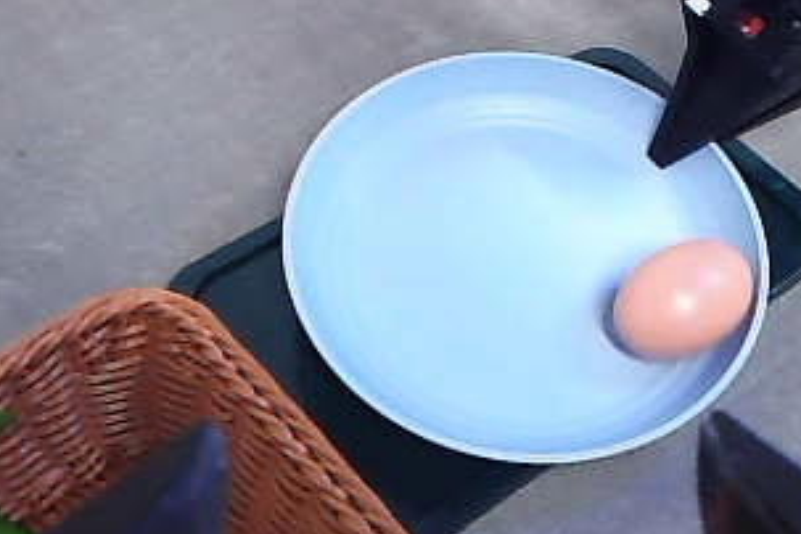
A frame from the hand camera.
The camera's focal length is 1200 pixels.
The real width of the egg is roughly 6.3 cm.
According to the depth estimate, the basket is 45.1 cm from the camera.
